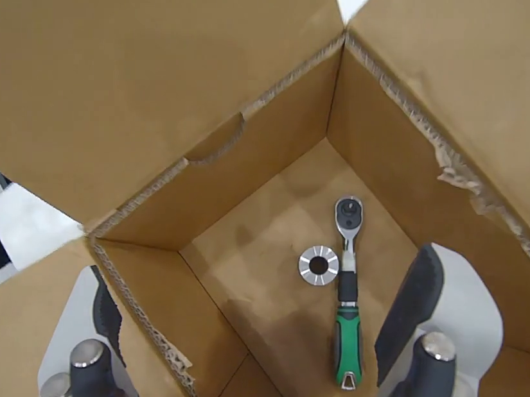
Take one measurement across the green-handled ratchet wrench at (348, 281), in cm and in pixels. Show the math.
Actual size ≈ 19.6 cm
Endpoints: (348, 196), (348, 390)
Size in pixels = 390 - 196 = 194 px
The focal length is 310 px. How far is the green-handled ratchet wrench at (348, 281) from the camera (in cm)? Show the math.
Depth = focal length × actual size / size in pixels = 310 × 19.6 / 194 = 31.3 cm
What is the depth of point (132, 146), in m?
0.205
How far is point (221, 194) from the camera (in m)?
0.305
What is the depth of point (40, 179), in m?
0.190
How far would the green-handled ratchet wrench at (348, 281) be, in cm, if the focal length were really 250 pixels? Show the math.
Depth = focal length × actual size / size in pixels = 250 × 19.6 / 194 = 25.3 cm
